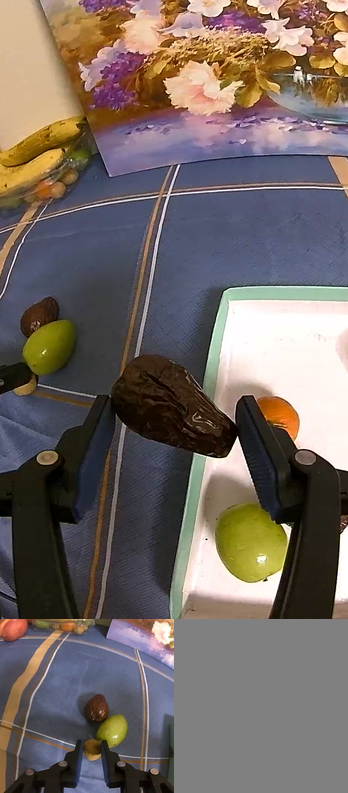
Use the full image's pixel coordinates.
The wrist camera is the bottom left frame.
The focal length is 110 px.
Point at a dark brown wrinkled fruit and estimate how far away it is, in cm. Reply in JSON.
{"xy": [97, 710], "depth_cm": 14.0}
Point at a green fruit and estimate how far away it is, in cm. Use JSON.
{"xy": [112, 733], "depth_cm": 12.7}
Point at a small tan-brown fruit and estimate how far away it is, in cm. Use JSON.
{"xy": [91, 749], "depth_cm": 12.7}
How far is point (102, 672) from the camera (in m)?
0.195
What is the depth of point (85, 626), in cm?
22.6
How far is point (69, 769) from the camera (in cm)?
7.8
